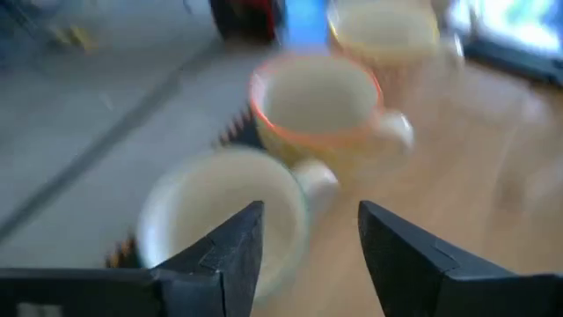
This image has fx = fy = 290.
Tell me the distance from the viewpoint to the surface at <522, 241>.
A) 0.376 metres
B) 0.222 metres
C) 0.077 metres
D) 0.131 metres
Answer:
A) 0.376 metres
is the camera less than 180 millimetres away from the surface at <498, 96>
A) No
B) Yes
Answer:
A) No
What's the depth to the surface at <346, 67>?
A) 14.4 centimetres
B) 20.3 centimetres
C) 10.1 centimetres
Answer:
B) 20.3 centimetres
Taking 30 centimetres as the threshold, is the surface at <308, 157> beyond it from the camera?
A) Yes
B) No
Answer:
B) No
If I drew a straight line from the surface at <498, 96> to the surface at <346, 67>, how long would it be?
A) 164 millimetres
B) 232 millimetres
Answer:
B) 232 millimetres
